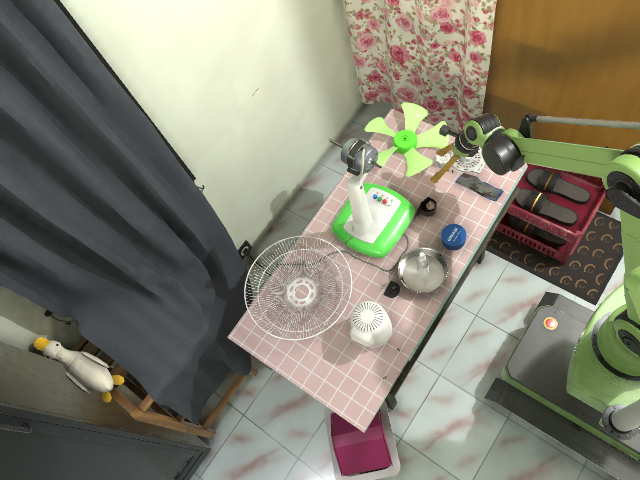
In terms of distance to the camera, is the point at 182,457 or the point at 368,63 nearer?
the point at 182,457

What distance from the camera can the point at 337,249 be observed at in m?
1.696

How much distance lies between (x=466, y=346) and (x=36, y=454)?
159.6 cm

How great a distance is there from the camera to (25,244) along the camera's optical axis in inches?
55.98

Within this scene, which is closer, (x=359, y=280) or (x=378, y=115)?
(x=359, y=280)

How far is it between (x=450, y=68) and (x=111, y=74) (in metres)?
1.338

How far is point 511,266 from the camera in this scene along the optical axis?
2.344 metres

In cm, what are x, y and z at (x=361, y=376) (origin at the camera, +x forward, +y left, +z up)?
(157.7, -12.2, -40.1)

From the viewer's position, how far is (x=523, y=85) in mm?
2020

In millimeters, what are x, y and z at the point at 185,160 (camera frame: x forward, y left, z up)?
(1931, 484, 286)

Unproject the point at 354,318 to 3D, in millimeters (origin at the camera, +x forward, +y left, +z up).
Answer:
(1524, -98, -223)

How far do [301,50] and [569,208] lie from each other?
1260 millimetres

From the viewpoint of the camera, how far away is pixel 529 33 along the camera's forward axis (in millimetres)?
1804

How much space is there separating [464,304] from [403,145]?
835 mm

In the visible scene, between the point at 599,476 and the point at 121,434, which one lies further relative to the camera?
the point at 599,476

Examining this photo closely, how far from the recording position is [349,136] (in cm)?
280.8

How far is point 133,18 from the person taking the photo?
1.486 meters

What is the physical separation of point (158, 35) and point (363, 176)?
0.738 meters

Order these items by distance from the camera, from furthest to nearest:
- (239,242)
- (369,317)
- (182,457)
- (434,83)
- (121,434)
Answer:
1. (239,242)
2. (434,83)
3. (182,457)
4. (121,434)
5. (369,317)

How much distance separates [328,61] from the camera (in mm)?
2393

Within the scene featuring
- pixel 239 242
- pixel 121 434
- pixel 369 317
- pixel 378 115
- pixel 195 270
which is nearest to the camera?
pixel 369 317

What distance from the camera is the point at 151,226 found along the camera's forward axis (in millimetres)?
1702

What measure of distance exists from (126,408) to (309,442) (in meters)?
0.800
